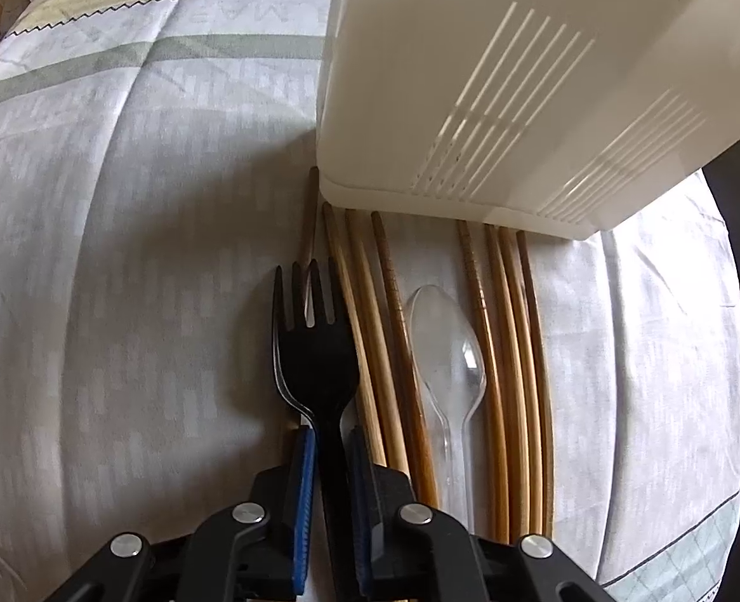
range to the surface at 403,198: 13.9 cm.
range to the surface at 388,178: 12.6 cm.
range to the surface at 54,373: 10.7 cm.
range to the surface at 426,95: 8.9 cm.
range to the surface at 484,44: 7.2 cm.
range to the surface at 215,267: 13.2 cm.
